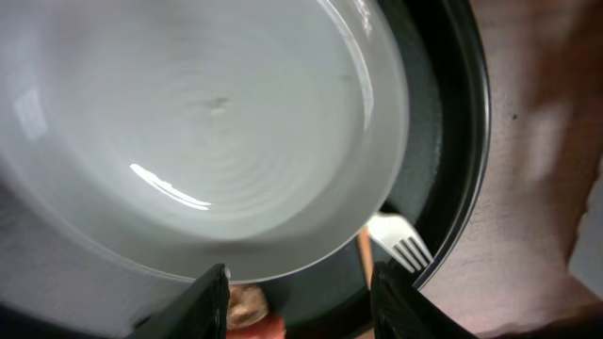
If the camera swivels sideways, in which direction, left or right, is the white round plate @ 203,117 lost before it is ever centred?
right
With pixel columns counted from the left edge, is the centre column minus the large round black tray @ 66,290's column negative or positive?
positive
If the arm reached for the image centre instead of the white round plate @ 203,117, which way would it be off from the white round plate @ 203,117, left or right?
right
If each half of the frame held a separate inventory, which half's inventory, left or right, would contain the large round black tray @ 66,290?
left
